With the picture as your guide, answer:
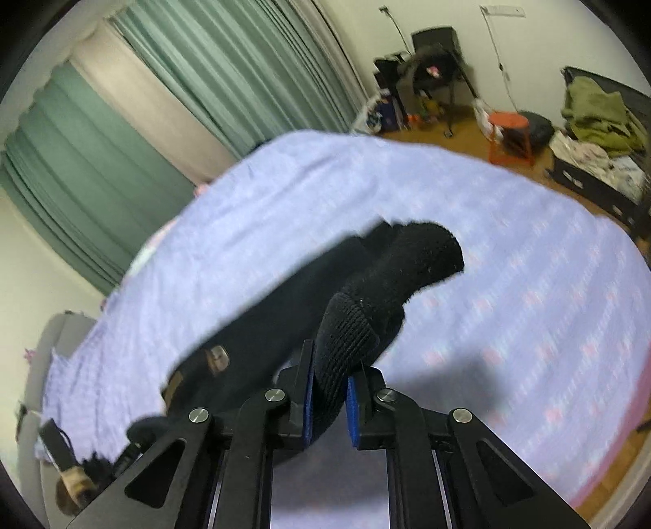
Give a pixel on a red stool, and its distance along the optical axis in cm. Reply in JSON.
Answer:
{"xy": [508, 134], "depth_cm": 103.7}

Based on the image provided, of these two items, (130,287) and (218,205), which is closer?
(218,205)

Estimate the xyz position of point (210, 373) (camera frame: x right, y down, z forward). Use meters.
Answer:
(-0.191, 0.155, 0.353)

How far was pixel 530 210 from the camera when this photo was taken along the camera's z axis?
292mm

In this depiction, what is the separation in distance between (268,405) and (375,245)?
0.984 feet

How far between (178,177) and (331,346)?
2.185 m

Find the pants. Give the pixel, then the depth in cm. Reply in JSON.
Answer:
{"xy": [284, 309], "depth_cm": 36.8}

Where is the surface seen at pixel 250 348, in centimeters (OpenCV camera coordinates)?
(-11.9, 10.6, 35.6)

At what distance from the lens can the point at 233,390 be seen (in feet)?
1.049

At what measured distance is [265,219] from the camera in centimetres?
59.7

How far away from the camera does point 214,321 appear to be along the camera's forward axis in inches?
17.58

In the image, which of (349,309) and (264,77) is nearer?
(349,309)

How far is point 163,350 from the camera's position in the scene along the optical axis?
47.8cm

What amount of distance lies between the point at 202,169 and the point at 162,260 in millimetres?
1268

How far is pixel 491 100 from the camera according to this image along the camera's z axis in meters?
1.190

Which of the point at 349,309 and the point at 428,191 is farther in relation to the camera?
the point at 428,191

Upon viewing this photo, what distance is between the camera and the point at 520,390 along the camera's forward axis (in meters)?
0.175

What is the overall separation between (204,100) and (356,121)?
1.393 m

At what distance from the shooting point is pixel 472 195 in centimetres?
36.3
